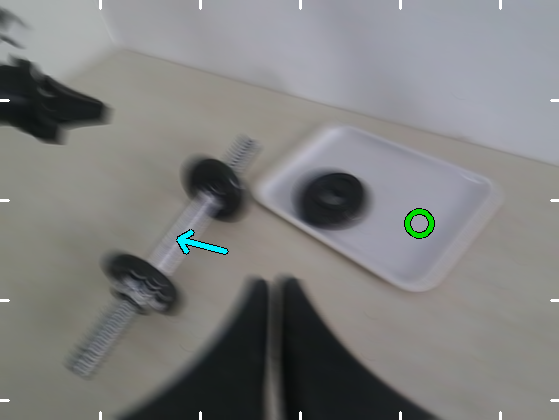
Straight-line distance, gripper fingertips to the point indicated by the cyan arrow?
Approximately 39.1 cm.
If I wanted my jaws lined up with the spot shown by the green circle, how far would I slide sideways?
Right: 17.5 cm.
